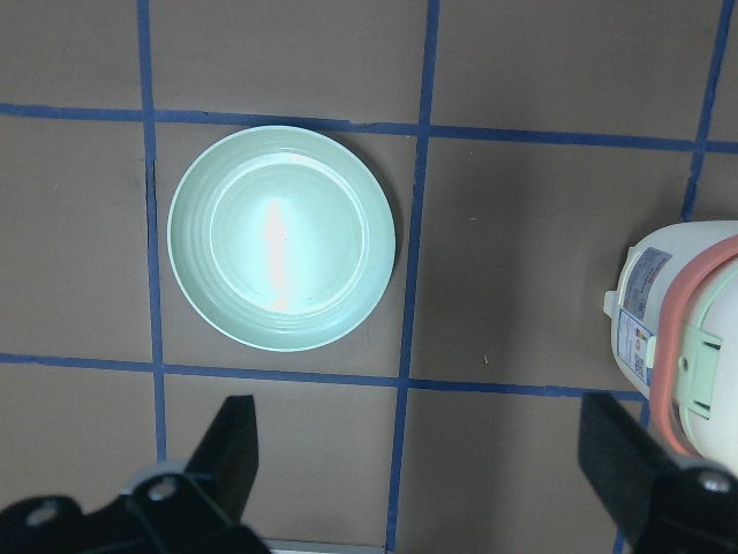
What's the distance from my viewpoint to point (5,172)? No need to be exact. 49 centimeters
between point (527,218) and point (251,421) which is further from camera point (527,218)
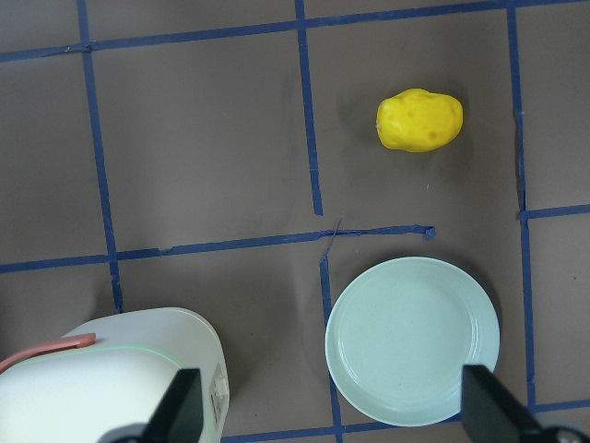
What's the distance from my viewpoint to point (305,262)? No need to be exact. 51 centimeters
